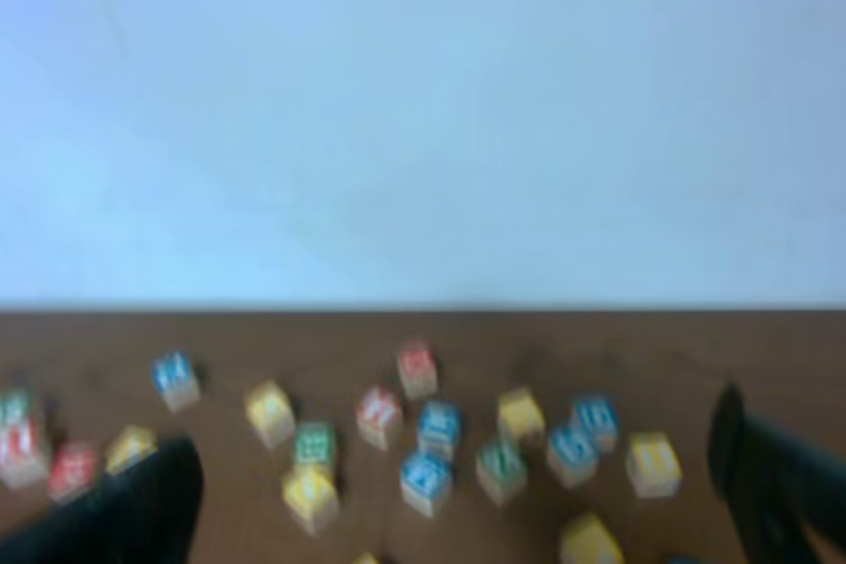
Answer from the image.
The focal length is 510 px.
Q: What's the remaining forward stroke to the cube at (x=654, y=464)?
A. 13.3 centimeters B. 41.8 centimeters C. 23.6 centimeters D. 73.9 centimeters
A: C. 23.6 centimeters
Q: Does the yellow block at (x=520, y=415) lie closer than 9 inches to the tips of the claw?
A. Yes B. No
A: B. No
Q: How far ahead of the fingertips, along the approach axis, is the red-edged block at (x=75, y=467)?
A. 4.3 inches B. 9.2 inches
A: B. 9.2 inches
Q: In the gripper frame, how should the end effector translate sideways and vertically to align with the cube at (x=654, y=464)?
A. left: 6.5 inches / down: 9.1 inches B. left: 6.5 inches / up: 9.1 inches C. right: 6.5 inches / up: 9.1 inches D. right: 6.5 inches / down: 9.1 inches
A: D. right: 6.5 inches / down: 9.1 inches
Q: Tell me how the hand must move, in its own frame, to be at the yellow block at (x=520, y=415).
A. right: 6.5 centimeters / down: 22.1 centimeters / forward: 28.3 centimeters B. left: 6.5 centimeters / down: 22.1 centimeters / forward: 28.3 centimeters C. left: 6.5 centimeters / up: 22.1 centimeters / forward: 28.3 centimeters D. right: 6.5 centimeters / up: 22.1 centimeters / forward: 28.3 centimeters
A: A. right: 6.5 centimeters / down: 22.1 centimeters / forward: 28.3 centimeters
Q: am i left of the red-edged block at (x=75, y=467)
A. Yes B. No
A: B. No
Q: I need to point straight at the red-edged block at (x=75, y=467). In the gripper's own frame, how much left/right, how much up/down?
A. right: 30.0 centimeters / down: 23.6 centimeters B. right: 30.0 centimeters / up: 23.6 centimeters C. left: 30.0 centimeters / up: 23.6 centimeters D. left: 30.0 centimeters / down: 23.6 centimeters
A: D. left: 30.0 centimeters / down: 23.6 centimeters
